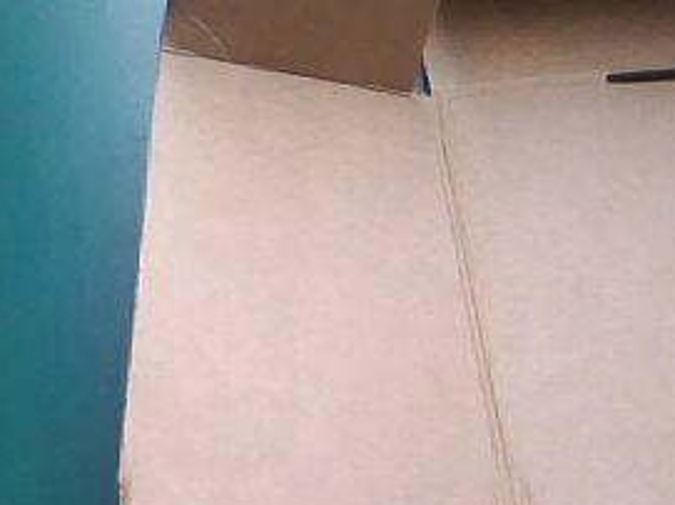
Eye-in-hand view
Between the spot at (6, 404) and the spot at (105, 152), the one that lies farther from the camera is the spot at (105, 152).
The spot at (36, 128) sits 44.9 centimetres from the camera.
In this image, the depth of the spot at (85, 21) is roughly 50.5 centimetres.
The actual distance between the spot at (85, 21) and the spot at (6, 404) is close to 21.2 centimetres.
The estimated distance from the spot at (36, 128) to the spot at (105, 152) is 3.4 centimetres.
